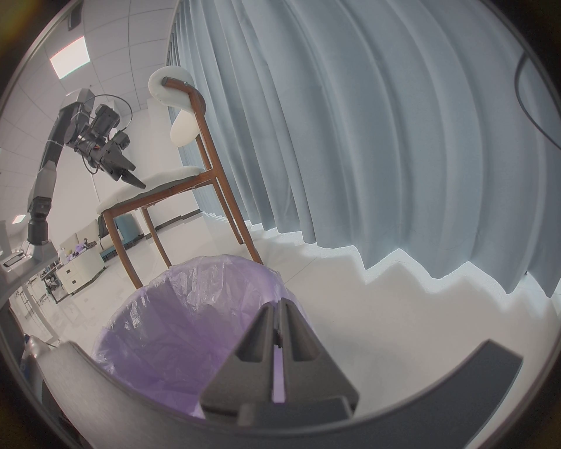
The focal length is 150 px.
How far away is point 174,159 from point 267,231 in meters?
2.63

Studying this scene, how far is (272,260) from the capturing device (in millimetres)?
603

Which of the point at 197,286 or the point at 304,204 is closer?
the point at 197,286

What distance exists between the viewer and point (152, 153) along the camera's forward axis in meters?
2.13

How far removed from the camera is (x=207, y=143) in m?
0.40

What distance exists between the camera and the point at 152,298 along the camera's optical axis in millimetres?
145

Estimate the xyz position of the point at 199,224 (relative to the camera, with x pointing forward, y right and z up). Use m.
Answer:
(1.777, -1.025, 0.010)

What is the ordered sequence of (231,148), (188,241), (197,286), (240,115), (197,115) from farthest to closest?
(188,241)
(231,148)
(240,115)
(197,115)
(197,286)

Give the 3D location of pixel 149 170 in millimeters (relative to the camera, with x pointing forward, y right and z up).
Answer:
(2176, -2430, 1011)

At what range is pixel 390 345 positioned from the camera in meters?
0.19

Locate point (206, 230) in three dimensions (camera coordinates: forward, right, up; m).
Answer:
(1.389, -0.722, -0.052)

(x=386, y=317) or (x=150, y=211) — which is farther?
(x=150, y=211)

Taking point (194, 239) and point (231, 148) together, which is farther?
point (194, 239)

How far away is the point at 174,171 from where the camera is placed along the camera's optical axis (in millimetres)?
371

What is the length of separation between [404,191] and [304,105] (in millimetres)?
351

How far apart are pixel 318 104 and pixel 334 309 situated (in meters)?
0.54

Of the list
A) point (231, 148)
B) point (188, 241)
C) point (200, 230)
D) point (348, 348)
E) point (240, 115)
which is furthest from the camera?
point (200, 230)

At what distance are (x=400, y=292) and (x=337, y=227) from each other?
265 mm

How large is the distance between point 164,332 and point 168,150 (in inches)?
126.02

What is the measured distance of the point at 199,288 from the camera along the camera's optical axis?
0.17 m

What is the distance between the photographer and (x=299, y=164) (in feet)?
1.45

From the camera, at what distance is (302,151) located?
1.356 ft

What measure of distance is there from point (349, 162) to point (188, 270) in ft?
1.46
